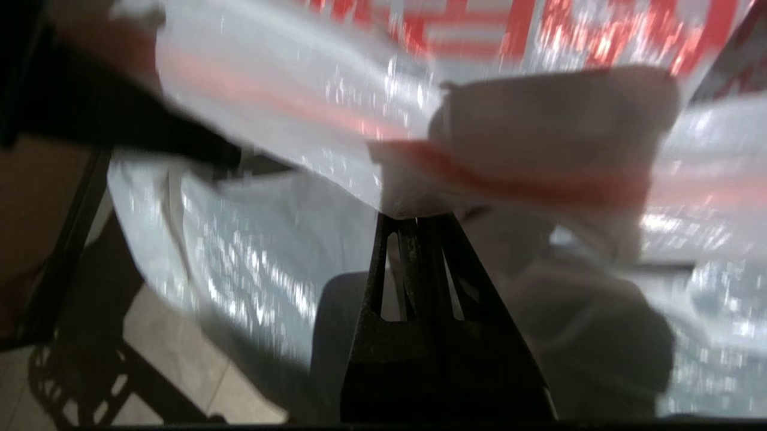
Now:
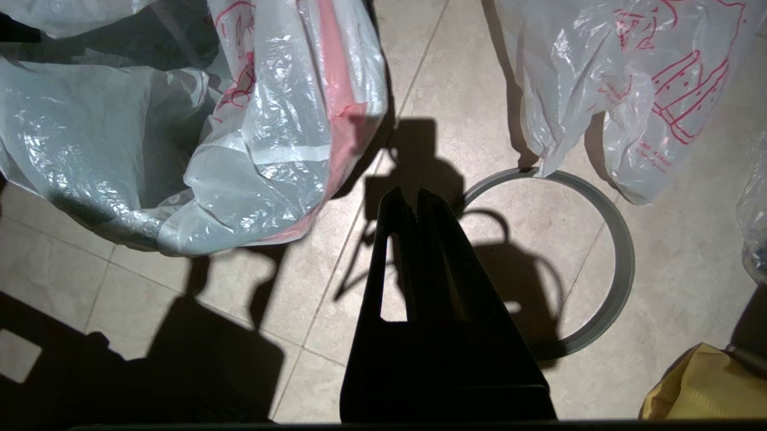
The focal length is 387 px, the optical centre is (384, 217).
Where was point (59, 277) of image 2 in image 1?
[190, 344]
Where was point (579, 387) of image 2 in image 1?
out of view
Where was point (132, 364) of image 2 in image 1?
out of view
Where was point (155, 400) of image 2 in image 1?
out of view
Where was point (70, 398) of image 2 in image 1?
out of view
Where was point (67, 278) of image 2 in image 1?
[198, 347]
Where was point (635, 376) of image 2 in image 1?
out of view
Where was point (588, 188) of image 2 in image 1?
out of view
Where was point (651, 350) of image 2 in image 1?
out of view
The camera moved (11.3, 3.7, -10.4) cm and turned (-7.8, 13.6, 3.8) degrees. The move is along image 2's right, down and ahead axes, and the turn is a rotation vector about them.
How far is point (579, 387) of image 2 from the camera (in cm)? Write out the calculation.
In image 1: out of view, so can't triangulate
Depth by eye ≈ 52.2 cm
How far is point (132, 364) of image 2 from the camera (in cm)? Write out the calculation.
In image 1: out of view, so can't triangulate
Depth by eye ≈ 56.4 cm
